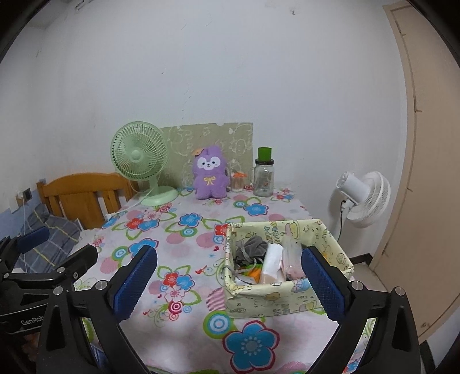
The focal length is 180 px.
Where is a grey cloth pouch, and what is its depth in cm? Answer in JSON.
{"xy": [249, 248], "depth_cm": 29.4}
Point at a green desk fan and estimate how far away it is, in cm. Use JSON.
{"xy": [141, 160], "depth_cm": 53.4}
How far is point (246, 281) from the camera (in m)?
0.294
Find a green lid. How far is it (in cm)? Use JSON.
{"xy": [264, 154], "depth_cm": 62.9}
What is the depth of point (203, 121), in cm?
70.3
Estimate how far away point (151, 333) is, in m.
0.208
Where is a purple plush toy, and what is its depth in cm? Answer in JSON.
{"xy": [209, 177], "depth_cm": 66.8}
